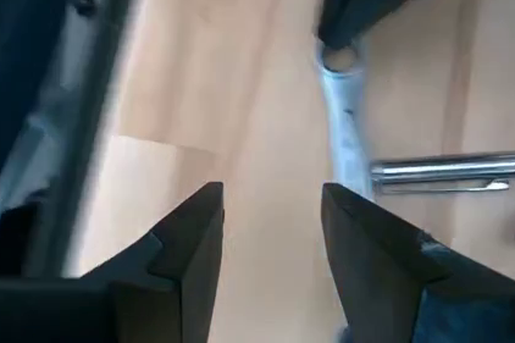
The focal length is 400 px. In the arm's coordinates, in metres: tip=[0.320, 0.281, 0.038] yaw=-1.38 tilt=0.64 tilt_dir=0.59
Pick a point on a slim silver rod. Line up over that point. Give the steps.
Slim silver rod: pixel (483, 166)
Where the gripper would land: (296, 200)
Offset right in the picture ≈ 0.063 m
Offset up in the picture ≈ 0.010 m
Picture right, in the arm's axes = (cos(yaw), sin(yaw)) = (cos(-1.38), sin(-1.38)) = (0.190, -0.982)
Picture up, in the arm's axes = (-sin(yaw), cos(yaw)) = (0.982, 0.190)
Move = offset right × picture right + offset up × picture up = 0.063 × (0.190, -0.982) + 0.010 × (0.982, 0.190) = (0.022, -0.060) m
Target = tip + move = (0.320, 0.281) + (0.022, -0.060) = (0.342, 0.221) m
Distance to move = √(0.022² + (-0.060)²) = 0.064 m
Already lined up (within 0.02 m)? 0.064 ≥ 0.02, so no
